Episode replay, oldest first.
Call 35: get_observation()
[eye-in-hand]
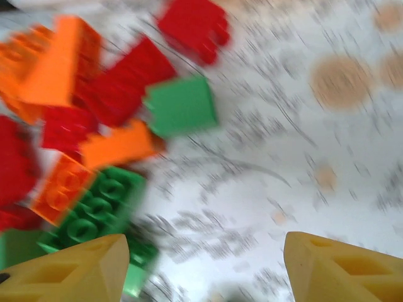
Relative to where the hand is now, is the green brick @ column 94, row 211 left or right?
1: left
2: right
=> 1
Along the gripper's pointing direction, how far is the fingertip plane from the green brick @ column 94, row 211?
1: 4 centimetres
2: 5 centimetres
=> 2
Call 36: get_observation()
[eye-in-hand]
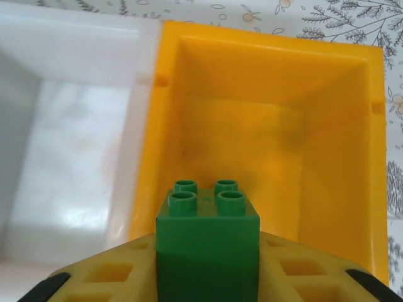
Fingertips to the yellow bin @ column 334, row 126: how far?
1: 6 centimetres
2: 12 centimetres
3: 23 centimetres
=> 2
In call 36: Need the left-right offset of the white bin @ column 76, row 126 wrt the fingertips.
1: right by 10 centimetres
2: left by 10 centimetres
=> 2
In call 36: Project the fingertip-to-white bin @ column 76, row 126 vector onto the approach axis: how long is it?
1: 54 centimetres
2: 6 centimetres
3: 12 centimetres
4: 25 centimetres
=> 3
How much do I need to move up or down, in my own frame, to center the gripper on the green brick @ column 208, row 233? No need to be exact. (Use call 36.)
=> Up by 2 centimetres.
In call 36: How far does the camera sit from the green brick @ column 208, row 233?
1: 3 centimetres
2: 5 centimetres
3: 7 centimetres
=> 3
